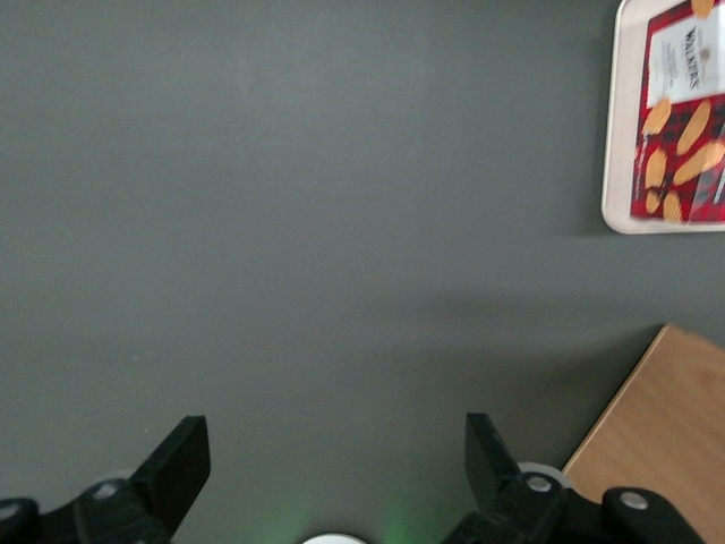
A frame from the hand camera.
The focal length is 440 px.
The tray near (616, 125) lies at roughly 49.3 cm from the camera.
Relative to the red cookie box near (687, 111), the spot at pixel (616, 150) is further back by 6.8 cm.
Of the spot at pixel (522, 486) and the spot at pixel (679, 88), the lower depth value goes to the spot at pixel (522, 486).
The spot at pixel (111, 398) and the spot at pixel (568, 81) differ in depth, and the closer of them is the spot at pixel (568, 81).
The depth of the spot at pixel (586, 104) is 49.6 cm.
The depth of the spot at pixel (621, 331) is 55.3 cm.
